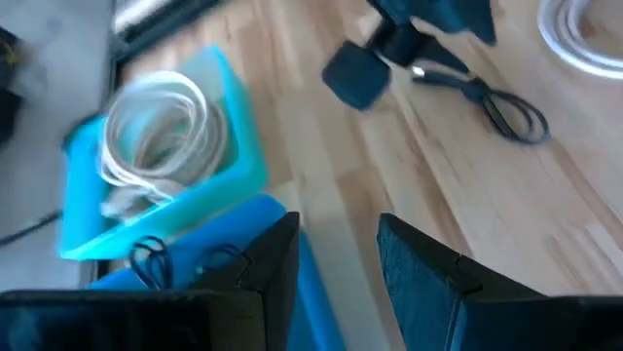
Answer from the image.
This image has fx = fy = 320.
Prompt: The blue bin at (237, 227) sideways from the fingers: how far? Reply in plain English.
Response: Probably 0.084m to the left.

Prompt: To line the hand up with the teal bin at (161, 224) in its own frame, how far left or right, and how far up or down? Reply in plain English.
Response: It's 0.177m to the left and 0.108m down.

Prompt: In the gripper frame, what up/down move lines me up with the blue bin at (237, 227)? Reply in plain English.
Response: You'd move 0.090m down.

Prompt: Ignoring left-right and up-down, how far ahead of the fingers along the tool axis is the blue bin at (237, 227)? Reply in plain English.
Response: 0.168m in the pointing direction.

